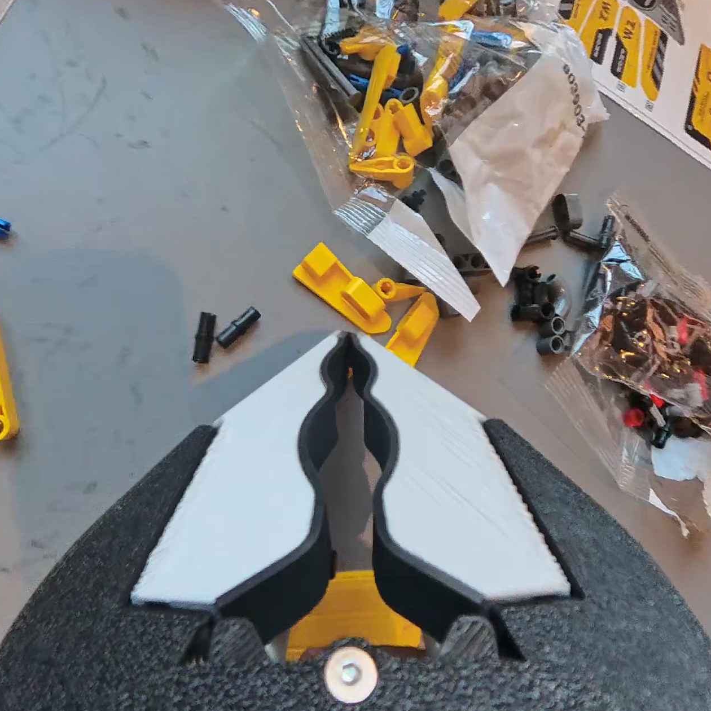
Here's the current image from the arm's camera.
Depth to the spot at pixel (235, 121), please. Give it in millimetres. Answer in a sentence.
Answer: The spot at pixel (235, 121) is at a depth of 161 millimeters.
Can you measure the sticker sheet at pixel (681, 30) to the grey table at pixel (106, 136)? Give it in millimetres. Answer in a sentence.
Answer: Measured point to point, the sticker sheet at pixel (681, 30) and the grey table at pixel (106, 136) are 282 millimeters apart.
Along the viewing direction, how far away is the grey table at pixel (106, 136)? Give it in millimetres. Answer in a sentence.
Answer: The image puts the grey table at pixel (106, 136) at a depth of 146 millimeters.
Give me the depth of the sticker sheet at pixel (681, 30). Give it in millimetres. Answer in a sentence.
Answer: In camera coordinates, the sticker sheet at pixel (681, 30) has a depth of 246 millimeters.
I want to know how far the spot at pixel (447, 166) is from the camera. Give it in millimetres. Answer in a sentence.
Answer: The spot at pixel (447, 166) is at a depth of 178 millimeters.
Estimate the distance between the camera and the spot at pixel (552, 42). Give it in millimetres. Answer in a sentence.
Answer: Seen from the camera, the spot at pixel (552, 42) lies at a depth of 177 millimeters.
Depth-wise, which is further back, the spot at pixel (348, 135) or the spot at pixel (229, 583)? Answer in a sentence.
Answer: Comparing the spot at pixel (229, 583) and the spot at pixel (348, 135), the more distant object is the spot at pixel (348, 135).
